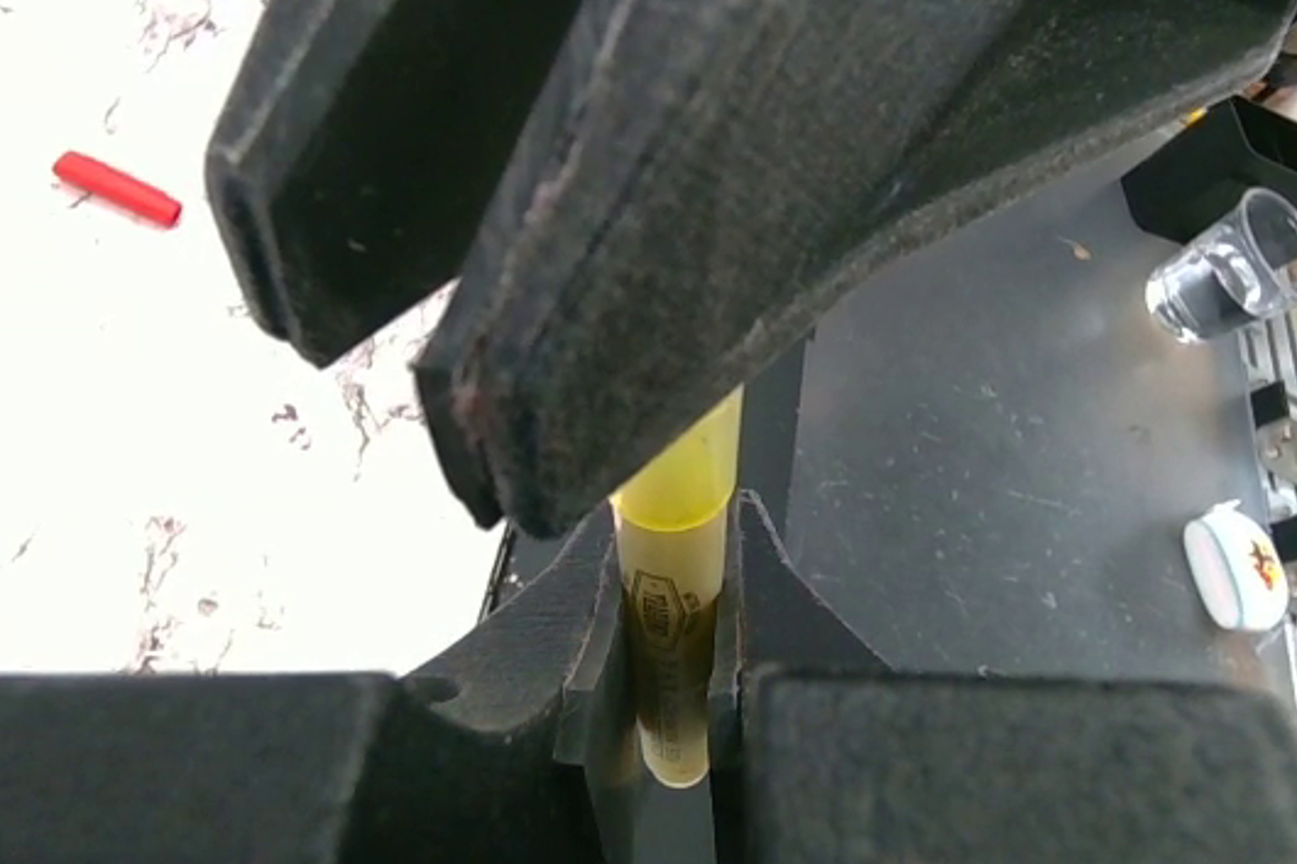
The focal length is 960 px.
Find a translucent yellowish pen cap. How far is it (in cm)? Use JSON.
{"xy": [669, 510], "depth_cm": 9.1}
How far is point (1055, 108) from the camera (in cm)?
7.3
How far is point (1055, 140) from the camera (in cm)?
7.2
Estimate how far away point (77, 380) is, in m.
0.329
